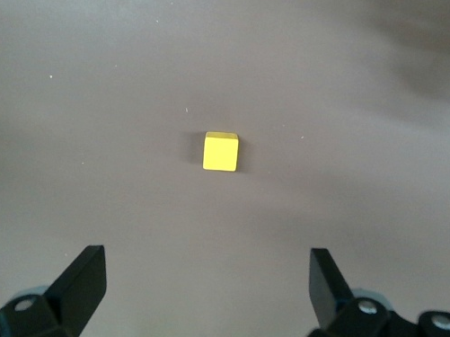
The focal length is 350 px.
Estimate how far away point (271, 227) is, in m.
0.598
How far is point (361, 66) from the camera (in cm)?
55.1
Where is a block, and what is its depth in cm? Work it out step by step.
Pixel: (220, 151)
Edges: (203, 150), (238, 152)
Size in pixels = √((238 - 203)² + (152 - 150)²) = 35 px
Actual size ≈ 5.4 cm
Distance = focal length · actual size / size in pixels = 350 · 5.4 / 35 = 54.0 cm
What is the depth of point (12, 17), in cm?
53.7
